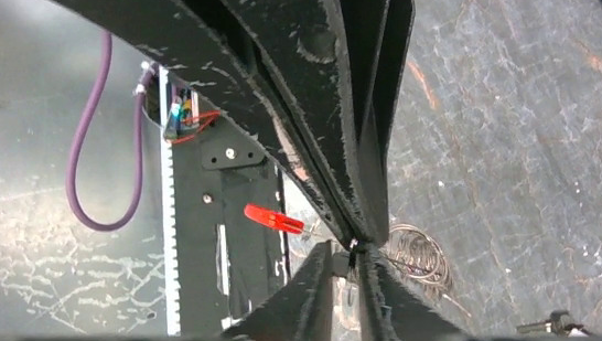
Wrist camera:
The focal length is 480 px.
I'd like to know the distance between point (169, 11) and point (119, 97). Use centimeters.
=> 51 cm.
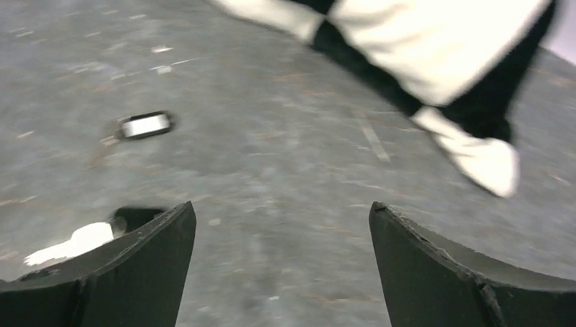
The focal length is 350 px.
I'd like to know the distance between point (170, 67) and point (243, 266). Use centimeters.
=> 20 cm.
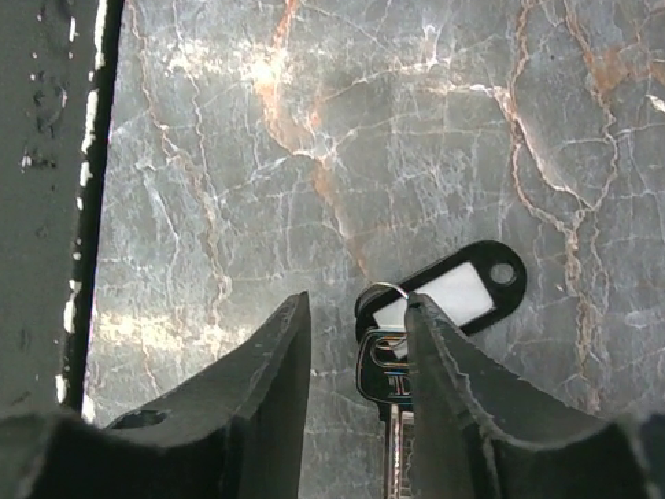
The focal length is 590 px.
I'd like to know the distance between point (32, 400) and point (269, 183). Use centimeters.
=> 9 cm.
